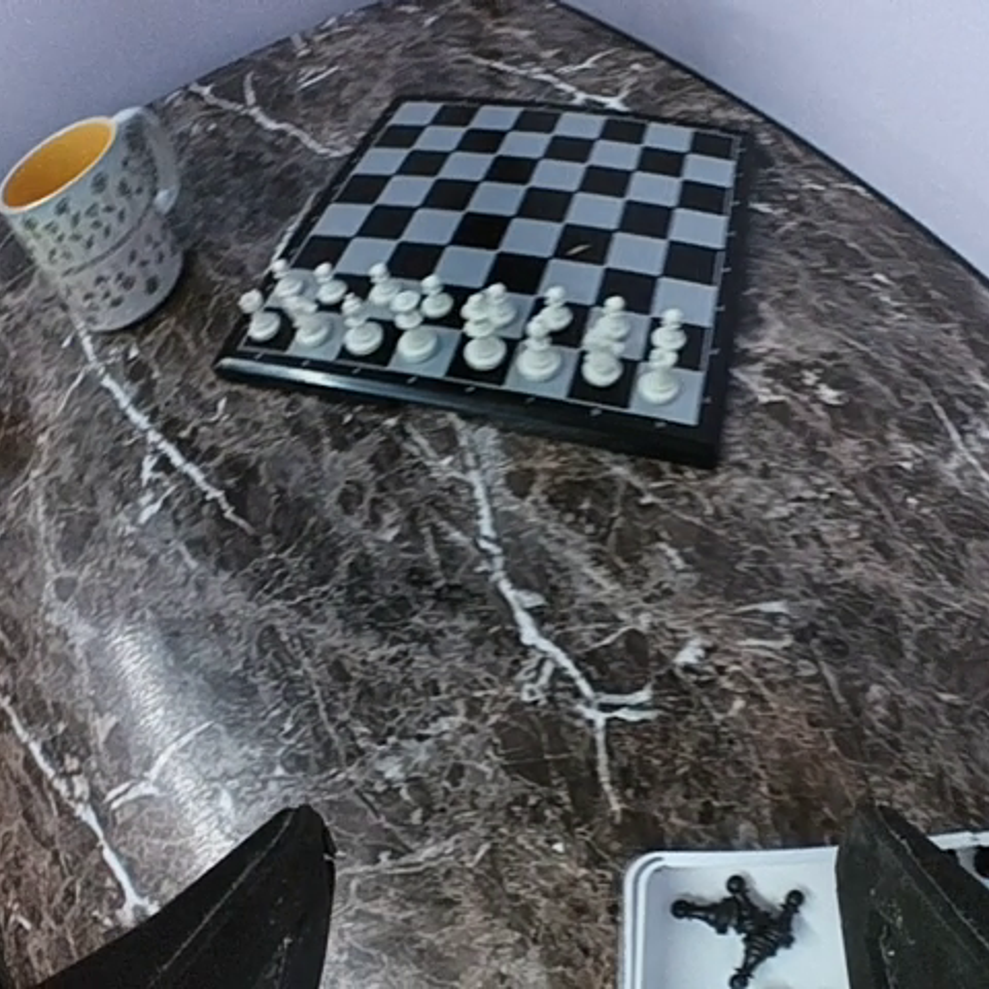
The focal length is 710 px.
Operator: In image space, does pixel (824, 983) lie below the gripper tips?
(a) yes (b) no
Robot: a
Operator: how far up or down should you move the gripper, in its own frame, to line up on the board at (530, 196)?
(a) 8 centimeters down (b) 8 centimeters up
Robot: b
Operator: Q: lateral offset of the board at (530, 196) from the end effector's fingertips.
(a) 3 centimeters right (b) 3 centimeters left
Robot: b
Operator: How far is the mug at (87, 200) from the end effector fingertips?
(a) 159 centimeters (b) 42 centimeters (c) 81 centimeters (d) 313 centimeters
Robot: b
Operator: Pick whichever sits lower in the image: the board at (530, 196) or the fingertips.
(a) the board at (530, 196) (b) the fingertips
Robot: b
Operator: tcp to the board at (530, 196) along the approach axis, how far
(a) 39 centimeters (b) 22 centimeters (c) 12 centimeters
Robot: a
